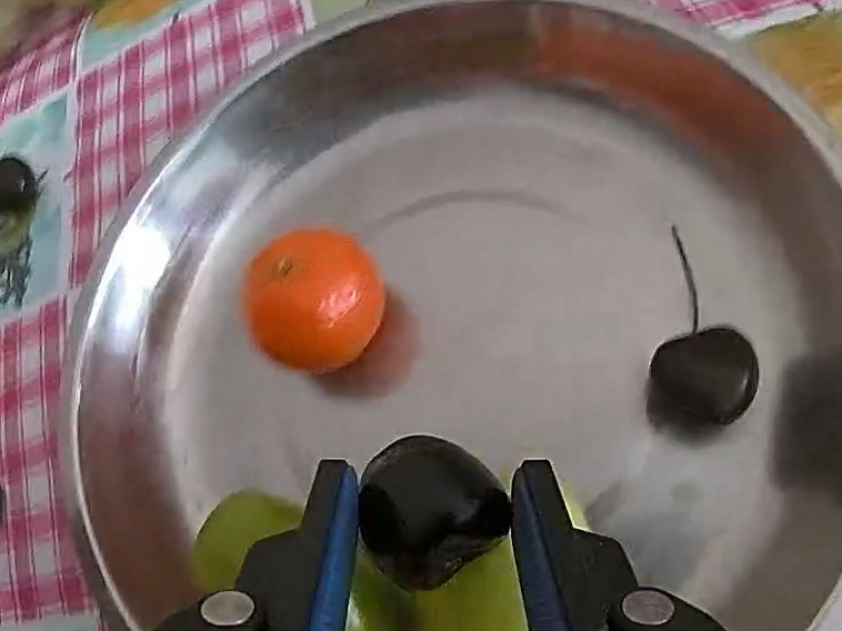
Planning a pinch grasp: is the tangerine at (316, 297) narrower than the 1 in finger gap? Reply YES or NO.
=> NO
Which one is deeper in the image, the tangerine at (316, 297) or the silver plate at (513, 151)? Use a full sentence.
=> Between the silver plate at (513, 151) and the tangerine at (316, 297), the object deeper in the scene is the silver plate.
